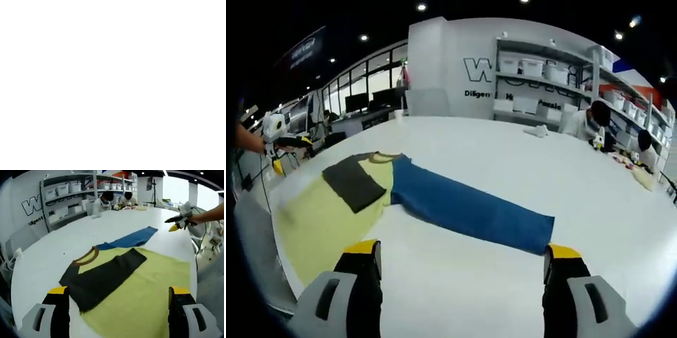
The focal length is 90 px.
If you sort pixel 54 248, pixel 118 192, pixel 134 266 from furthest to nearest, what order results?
pixel 118 192, pixel 54 248, pixel 134 266

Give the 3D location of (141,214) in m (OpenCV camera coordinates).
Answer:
(0.365, -0.496, 0.947)

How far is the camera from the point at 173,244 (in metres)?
0.382

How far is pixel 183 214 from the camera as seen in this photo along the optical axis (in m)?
0.281

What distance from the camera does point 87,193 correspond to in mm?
2351

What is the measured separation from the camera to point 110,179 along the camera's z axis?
256.6 centimetres

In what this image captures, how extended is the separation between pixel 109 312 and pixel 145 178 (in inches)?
246.34

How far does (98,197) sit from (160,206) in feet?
7.554

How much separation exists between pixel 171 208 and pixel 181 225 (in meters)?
3.029

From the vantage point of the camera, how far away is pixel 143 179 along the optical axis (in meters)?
3.643

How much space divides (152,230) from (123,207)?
98.4 centimetres

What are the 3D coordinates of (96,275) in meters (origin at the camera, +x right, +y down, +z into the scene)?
(-0.053, 0.074, 0.282)

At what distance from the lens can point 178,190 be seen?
285.0 centimetres

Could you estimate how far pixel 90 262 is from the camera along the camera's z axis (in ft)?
1.113

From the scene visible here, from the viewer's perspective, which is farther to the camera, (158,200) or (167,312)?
(158,200)

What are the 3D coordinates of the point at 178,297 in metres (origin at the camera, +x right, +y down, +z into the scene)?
(0.073, 0.051, 0.066)

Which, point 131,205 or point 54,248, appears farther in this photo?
point 131,205

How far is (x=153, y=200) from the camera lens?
6.022ft

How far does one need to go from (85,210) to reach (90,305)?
2380 mm

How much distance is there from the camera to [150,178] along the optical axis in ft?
4.214

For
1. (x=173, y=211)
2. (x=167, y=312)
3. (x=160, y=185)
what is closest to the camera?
(x=167, y=312)

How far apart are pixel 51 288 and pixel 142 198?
18.272 feet

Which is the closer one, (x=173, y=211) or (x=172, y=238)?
(x=172, y=238)
